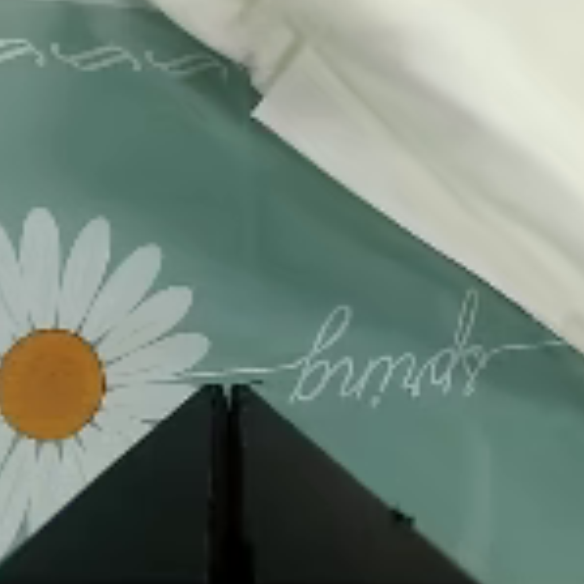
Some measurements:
Pixel (417, 350) lies at roughly 39.4 centimetres from the camera.
The actual distance between pixel (566, 374) and pixel (299, 342) is close to 14.1 centimetres.
The camera's distance to pixel (299, 342) comes out to 36.6 centimetres.
The camera's distance to pixel (292, 186) comes out to 36.6 centimetres.
The photo places pixel (378, 374) at a depth of 38.4 centimetres.
The front-to-back separation from pixel (342, 342) back to pixel (566, 374) is 6.0 centimetres.
